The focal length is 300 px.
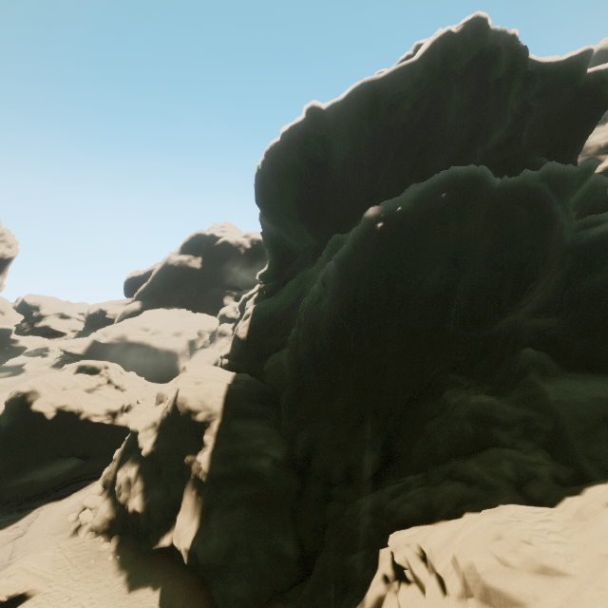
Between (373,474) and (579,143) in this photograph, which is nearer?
(373,474)

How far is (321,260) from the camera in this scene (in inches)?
1451

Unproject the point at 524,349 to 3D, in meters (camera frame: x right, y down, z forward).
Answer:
(13.06, 2.67, 17.97)

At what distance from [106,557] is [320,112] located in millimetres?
50714

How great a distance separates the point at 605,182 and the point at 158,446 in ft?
161

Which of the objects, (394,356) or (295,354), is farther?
(295,354)

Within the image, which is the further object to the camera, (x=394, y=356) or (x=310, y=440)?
(x=310, y=440)

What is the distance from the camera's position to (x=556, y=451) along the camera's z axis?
12234 millimetres

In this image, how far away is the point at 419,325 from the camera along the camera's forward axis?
853 inches

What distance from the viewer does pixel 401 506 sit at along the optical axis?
12141mm

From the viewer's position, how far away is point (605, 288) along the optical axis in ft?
58.1

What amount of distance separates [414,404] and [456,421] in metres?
6.73

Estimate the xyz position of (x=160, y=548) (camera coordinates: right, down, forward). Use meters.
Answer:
(-10.64, 18.08, 22.47)

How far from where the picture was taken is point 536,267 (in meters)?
18.3

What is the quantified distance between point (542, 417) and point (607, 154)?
86.3 metres

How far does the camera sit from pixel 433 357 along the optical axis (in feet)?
74.1

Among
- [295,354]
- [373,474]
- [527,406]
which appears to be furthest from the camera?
[295,354]

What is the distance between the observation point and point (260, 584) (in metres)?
18.7

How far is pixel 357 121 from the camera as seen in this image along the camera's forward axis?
37469 millimetres

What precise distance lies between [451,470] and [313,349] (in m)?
13.3

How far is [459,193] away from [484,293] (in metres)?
6.71

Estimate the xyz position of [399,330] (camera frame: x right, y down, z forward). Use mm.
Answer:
(6792, 1858, 21625)

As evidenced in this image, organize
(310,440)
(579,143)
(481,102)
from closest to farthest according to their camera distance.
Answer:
(310,440), (481,102), (579,143)
